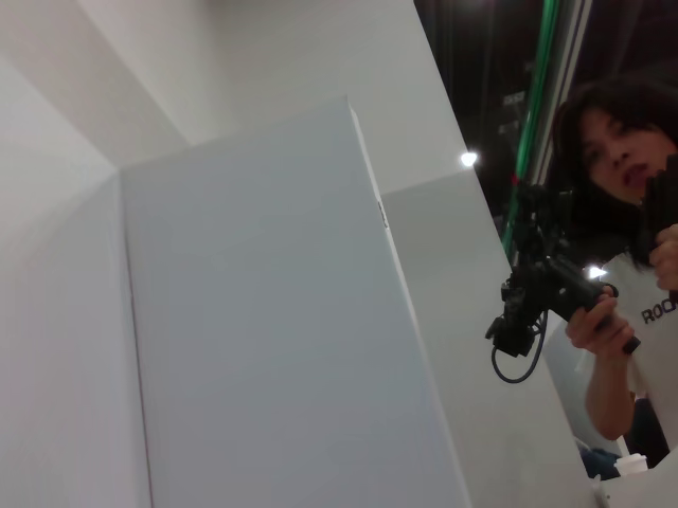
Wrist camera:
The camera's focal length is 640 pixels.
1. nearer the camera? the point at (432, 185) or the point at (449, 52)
the point at (432, 185)
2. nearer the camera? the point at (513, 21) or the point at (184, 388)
the point at (184, 388)
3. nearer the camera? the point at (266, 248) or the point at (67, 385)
the point at (67, 385)
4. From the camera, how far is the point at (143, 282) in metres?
about 0.953 metres
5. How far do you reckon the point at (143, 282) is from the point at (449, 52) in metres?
about 4.915 metres
